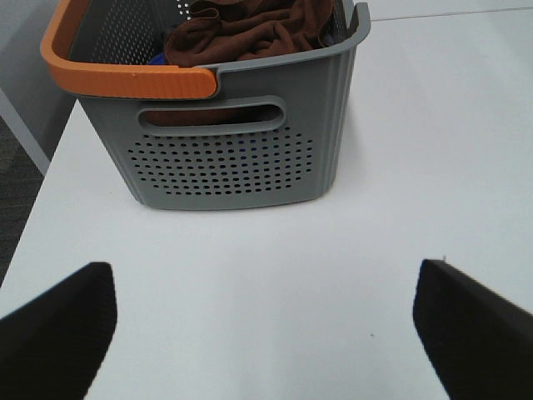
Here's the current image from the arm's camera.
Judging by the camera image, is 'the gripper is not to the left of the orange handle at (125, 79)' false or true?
True
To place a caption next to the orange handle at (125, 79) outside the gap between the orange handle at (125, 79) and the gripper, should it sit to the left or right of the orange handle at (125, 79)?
Left
